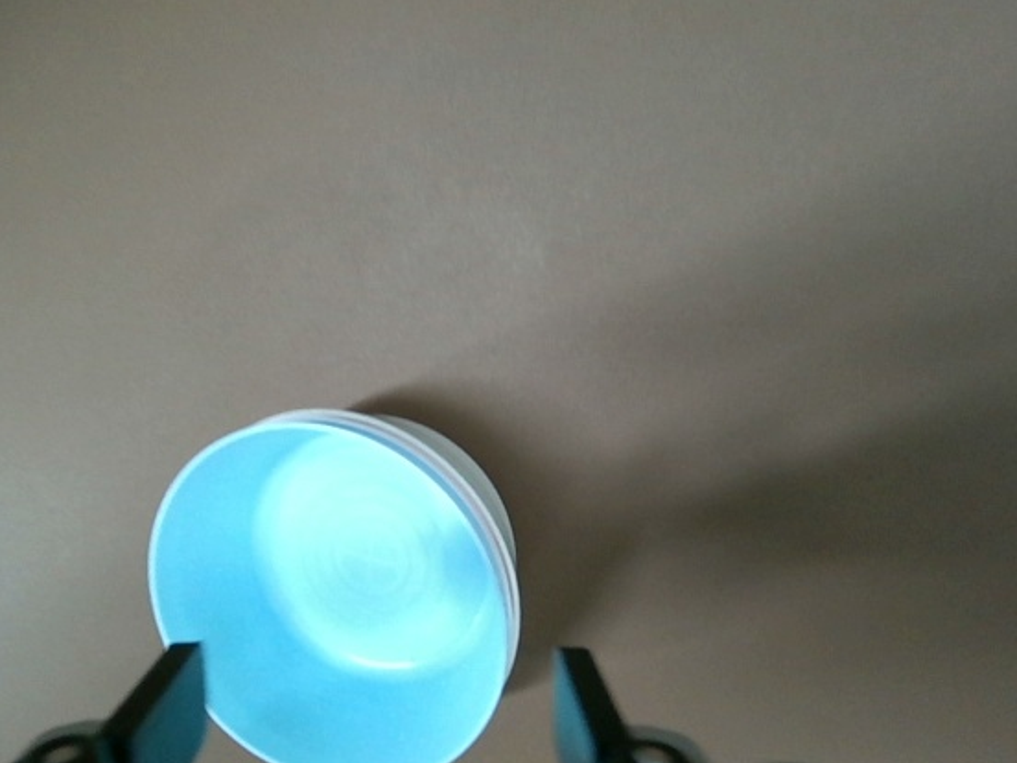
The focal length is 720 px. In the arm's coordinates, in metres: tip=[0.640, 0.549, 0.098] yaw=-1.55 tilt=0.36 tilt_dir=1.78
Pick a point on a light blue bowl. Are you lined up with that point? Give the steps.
Light blue bowl: at (330, 548)
Going straight down, the gripper lands at: (481, 549)
Error right in the image ≈ -0.056 m
Error up in the image ≈ -0.007 m
Image right, in the arm's axes = (cos(yaw), sin(yaw)) = (cos(-1.55), sin(-1.55)) = (0.021, -1.000)
Image up, in the arm's axes = (-sin(yaw), cos(yaw)) = (1.000, 0.021)
Move = error right × image right + error up × image up = -0.056 × (0.021, -1.000) + (-0.007) × (1.000, 0.021) = (-0.008, 0.056) m
Goal = tip + move = (0.640, 0.549) + (-0.008, 0.056) = (0.632, 0.605) m
Length of the move = √((-0.008)² + 0.056²) = 0.057 m
Lined up (within 0.02 m)? 0.057 ≥ 0.02, so no
